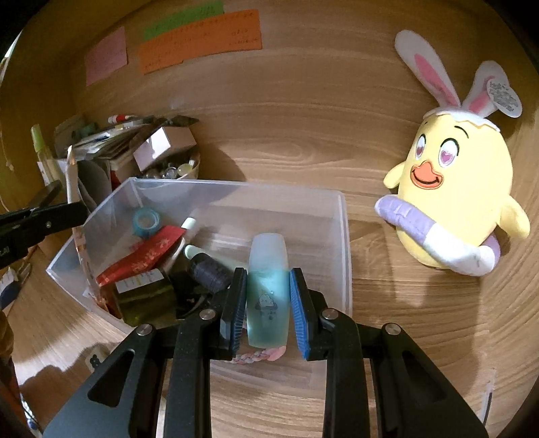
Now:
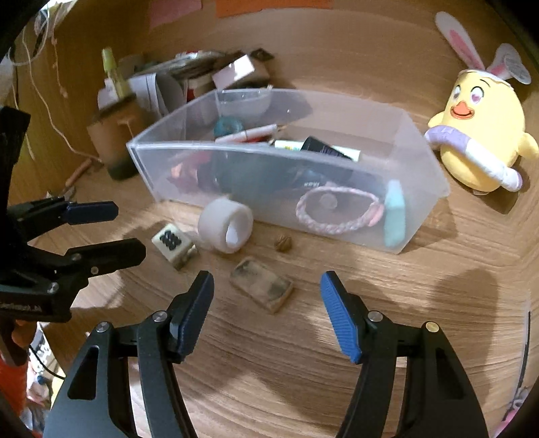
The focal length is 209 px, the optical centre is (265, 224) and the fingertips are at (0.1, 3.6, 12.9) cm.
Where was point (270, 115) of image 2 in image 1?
[193, 196]
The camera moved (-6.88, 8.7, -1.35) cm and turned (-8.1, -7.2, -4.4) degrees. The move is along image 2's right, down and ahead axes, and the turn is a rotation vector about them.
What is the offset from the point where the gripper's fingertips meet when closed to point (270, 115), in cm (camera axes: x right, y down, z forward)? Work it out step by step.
Match in image 1: (193, 196)
Lens distortion: too large to triangulate
Depth ≈ 25.4 cm
Right of the camera ≈ 0.6 cm
Down from the camera ≈ -14.6 cm
Offset = (right, down, depth) - fingertips = (0.6, -14.6, 25.4) - (0.1, 3.6, 12.9) = (0.5, -18.2, 12.5) cm
Between the fingers? no
